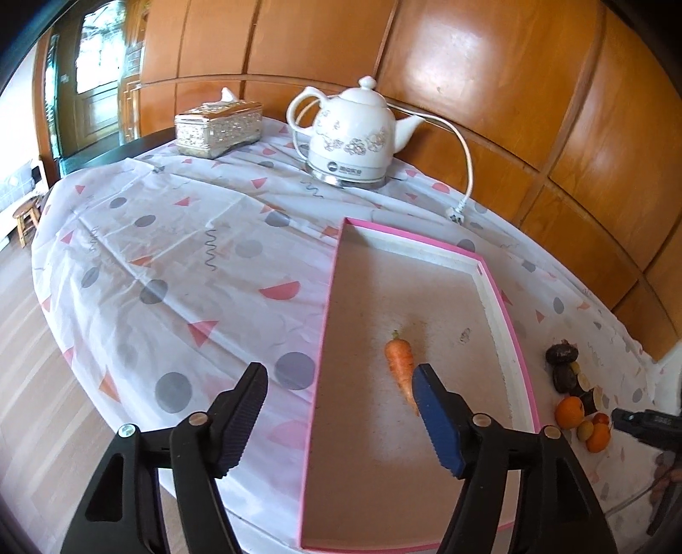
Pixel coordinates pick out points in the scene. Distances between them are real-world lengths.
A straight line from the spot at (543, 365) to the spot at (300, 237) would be 34 cm long.
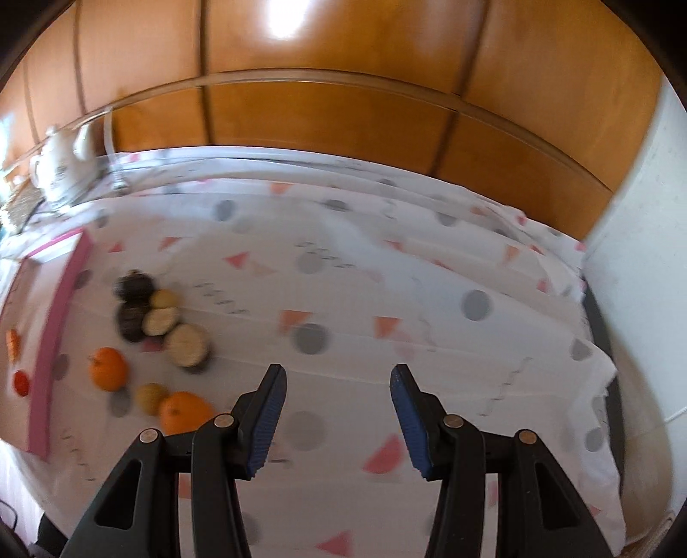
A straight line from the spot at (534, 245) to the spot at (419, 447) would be 37 cm long.
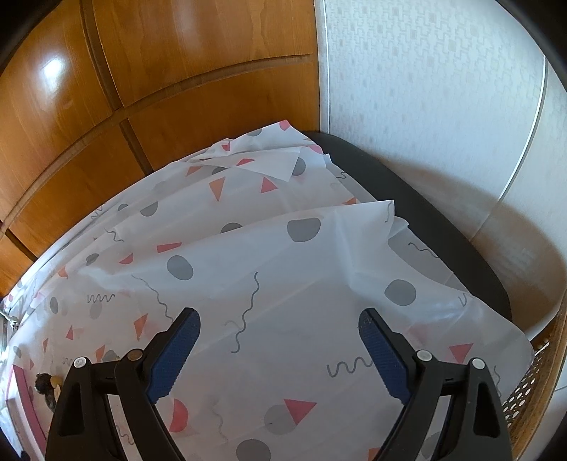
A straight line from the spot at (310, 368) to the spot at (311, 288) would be 8 cm long.
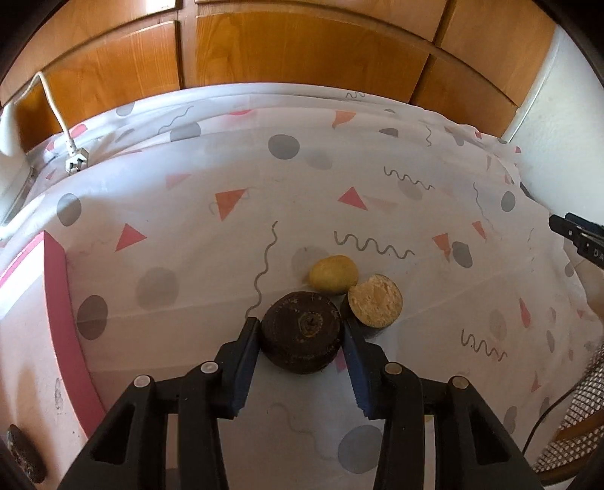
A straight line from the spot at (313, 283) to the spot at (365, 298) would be 3 cm long.
